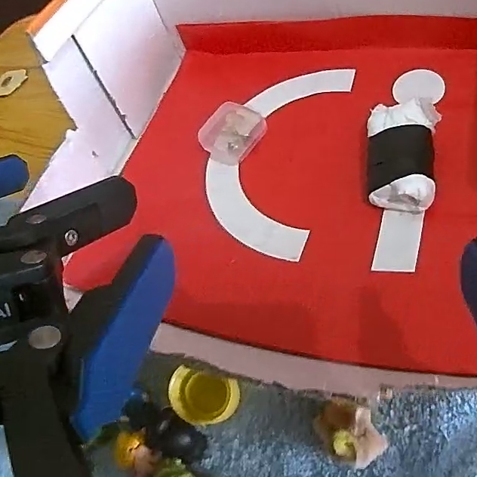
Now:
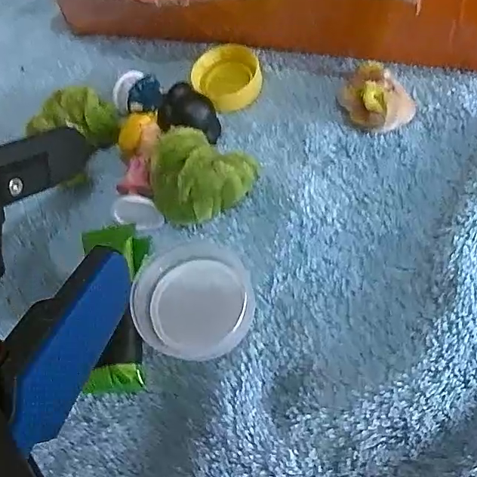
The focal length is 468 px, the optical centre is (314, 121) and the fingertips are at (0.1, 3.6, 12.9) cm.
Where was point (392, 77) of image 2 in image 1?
[365, 415]
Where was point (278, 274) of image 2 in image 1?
out of view
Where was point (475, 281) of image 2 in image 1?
out of view
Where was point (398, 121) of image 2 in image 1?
[370, 459]
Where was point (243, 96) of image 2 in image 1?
[222, 414]
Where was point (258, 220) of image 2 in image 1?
out of view
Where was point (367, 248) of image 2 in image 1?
out of view
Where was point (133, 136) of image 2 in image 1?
[127, 458]
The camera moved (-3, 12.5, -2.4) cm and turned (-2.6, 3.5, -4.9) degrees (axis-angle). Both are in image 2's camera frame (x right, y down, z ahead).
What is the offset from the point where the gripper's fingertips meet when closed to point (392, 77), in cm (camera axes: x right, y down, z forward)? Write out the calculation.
Match in image 1: (365, 415)
Lens distortion: too large to triangulate
Estimated depth ≈ 18.4 cm
Right of the camera = (x − centre x) × depth ÷ focal length = (392 − 314) × 18.4 ÷ 468 = 3.1 cm
Down from the camera = (y − centre y) × depth ÷ focal length = (77 − 121) × 18.4 ÷ 468 = -1.7 cm
Offset = (right, down, depth) − fingertips = (3.1, -1.7, 18.4) − (0.1, 3.6, 12.9) = (3.0, -5.3, 5.5) cm
Between the fingers? no
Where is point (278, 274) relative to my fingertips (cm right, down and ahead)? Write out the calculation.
Match in image 1: out of view, so can't triangulate
Estimated depth ≈ 14.9 cm
Right of the camera ≈ -1.2 cm
Down from the camera ≈ 5.1 cm
Offset = (right, down, depth) − fingertips = (-1.2, 5.1, 14.9) − (0.1, 3.6, 12.9) = (-1.3, 1.5, 2.0) cm
Between the fingers? no
